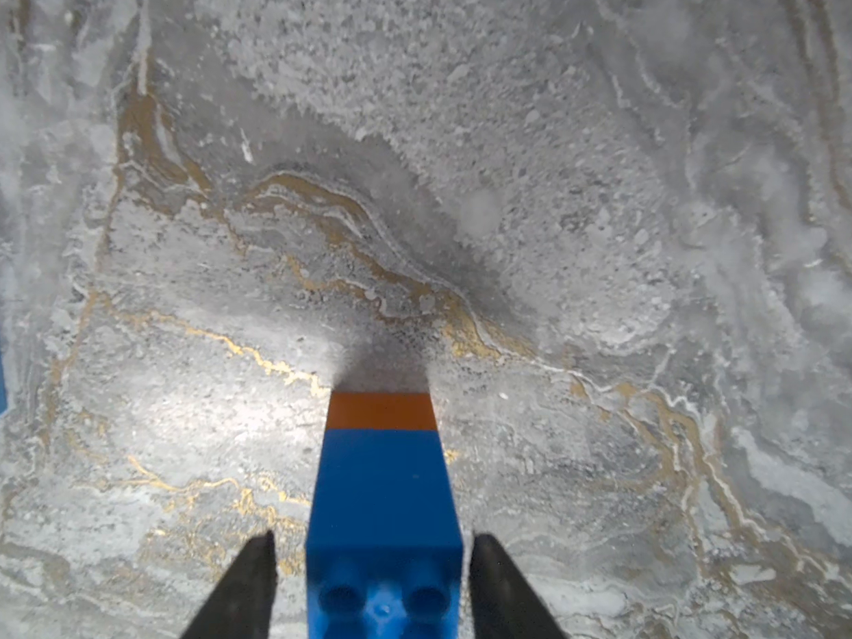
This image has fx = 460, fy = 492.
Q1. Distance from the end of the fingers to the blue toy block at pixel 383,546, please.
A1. The gap from the gripper tips to the blue toy block at pixel 383,546 is around 0.8 centimetres.

